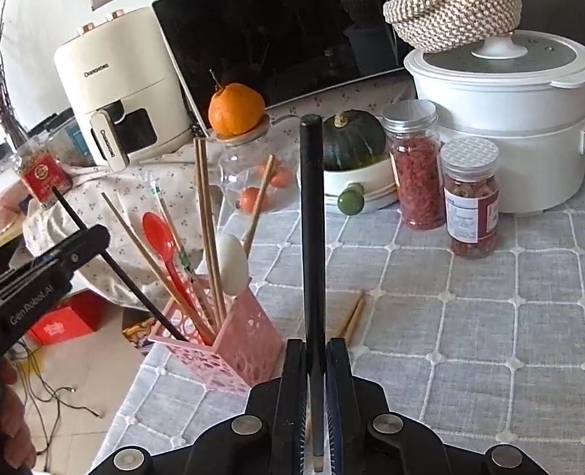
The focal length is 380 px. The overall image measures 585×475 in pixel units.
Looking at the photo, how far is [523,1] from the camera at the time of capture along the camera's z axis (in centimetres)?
49.8

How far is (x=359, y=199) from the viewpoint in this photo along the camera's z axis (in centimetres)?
42.4

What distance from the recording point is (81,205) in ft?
2.260

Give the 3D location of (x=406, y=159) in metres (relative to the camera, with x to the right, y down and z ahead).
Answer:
(0.119, -0.083, 0.385)

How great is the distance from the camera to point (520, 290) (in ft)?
1.068

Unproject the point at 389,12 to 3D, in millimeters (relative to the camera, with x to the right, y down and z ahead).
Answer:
(107, -262, 378)

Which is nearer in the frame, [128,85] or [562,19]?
[562,19]

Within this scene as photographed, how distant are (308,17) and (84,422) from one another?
0.981m

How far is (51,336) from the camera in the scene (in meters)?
1.015

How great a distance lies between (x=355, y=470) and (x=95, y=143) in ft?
2.473

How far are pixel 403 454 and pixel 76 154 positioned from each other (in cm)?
87.5

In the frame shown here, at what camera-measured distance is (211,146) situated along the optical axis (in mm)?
655

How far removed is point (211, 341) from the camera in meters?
0.333

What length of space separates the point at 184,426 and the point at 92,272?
52.0 cm

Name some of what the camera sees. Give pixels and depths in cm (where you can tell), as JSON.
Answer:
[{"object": "red spoon", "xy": [163, 238], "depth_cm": 32.7}, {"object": "wooden chopstick", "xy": [352, 315], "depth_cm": 37.5}, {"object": "pink perforated utensil holder", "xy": [228, 349], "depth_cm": 29.2}, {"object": "white electric pot", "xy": [508, 126], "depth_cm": 32.2}, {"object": "black chopstick", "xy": [137, 291]}, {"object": "white spoon", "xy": [231, 260], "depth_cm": 29.0}]

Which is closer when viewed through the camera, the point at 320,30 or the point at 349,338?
the point at 349,338

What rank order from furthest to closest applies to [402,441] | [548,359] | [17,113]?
[17,113]
[548,359]
[402,441]

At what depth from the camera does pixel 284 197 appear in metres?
0.588
